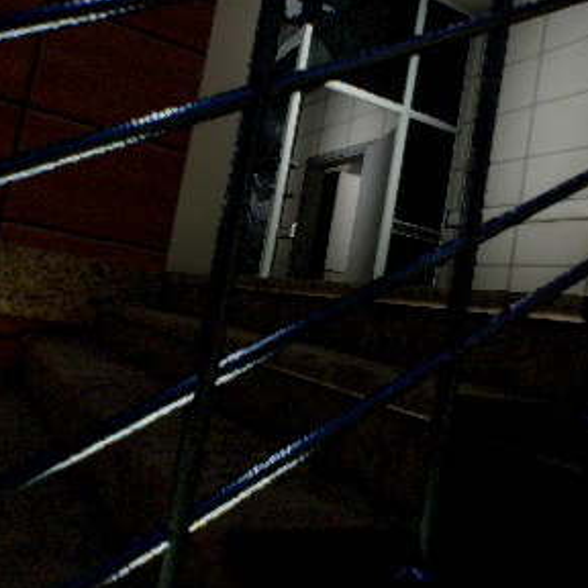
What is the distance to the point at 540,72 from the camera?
5.61 m

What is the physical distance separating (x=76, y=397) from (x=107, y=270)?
5.15 feet

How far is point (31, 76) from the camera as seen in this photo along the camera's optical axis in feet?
9.51

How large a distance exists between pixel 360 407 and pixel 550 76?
5706mm

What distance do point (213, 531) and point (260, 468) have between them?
8.2 inches

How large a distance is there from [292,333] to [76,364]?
1.52 meters

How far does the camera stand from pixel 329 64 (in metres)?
0.61

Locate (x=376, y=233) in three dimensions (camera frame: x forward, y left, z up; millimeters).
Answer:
(6850, -903, 656)

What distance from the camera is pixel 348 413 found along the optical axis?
637 millimetres

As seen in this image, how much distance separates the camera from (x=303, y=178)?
952 cm

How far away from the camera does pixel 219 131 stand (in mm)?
3262

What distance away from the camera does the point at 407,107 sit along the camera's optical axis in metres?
6.17

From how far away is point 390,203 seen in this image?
241 inches

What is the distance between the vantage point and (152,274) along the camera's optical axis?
3154 mm

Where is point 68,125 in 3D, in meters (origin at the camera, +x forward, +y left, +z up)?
(2.98, 1.00, 0.77)

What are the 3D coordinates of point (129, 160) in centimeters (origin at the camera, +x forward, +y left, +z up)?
(311, 76, 64)
